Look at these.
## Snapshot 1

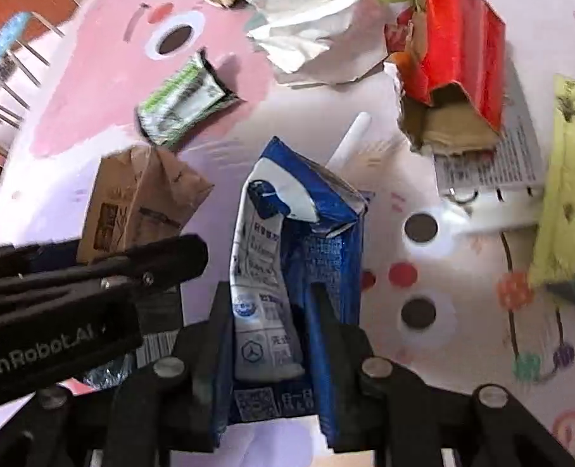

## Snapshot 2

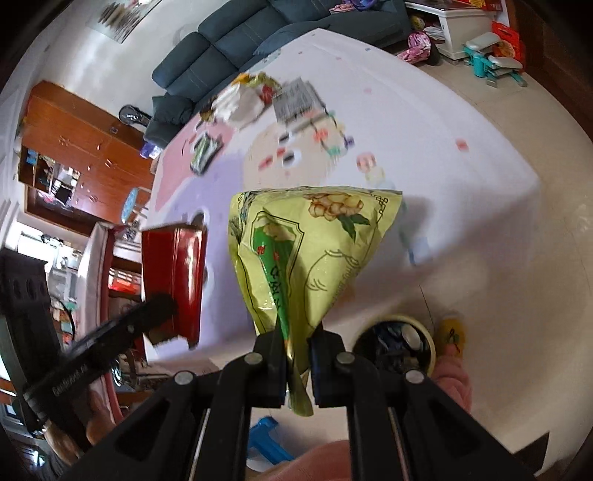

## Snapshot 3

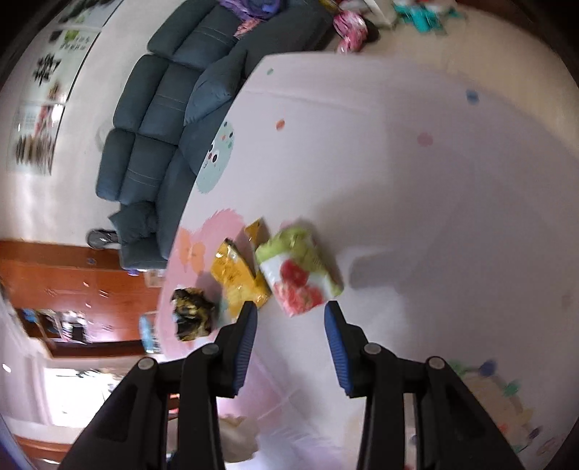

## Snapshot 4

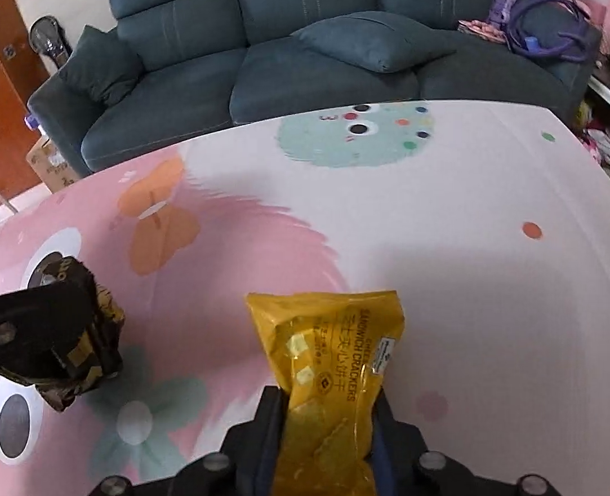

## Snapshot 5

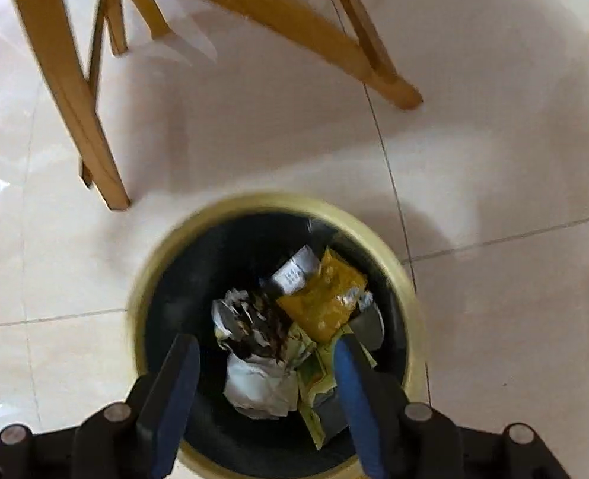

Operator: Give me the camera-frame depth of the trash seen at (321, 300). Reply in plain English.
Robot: 0.349 meters from the camera.
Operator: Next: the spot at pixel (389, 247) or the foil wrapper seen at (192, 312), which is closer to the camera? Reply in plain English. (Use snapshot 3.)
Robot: The nearer one is the spot at pixel (389, 247).
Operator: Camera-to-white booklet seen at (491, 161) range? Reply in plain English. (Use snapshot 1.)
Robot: About 0.171 meters from the camera.
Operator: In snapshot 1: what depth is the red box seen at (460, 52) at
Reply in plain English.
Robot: 0.144 meters.
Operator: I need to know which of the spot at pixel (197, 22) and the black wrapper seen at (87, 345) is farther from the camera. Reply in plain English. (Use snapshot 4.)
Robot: That's the spot at pixel (197, 22).
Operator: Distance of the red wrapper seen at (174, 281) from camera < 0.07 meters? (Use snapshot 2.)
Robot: No.
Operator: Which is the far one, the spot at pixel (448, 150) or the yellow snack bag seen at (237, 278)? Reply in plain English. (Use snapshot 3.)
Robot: The yellow snack bag seen at (237, 278) is the farther one.
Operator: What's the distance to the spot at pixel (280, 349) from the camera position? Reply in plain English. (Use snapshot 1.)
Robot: It's 0.102 meters away.
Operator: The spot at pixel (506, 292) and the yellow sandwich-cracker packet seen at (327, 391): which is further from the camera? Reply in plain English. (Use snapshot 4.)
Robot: The spot at pixel (506, 292) is deeper.
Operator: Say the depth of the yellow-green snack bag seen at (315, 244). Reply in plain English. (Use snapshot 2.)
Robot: 0.099 meters or so.
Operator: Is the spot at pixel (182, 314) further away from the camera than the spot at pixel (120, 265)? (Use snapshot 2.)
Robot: No.
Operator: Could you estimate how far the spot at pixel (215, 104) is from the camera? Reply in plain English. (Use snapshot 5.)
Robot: Estimated at 0.574 meters.
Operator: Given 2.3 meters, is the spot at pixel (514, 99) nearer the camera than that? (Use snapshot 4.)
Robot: Yes.
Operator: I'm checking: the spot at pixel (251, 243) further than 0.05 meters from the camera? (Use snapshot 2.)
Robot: Yes.
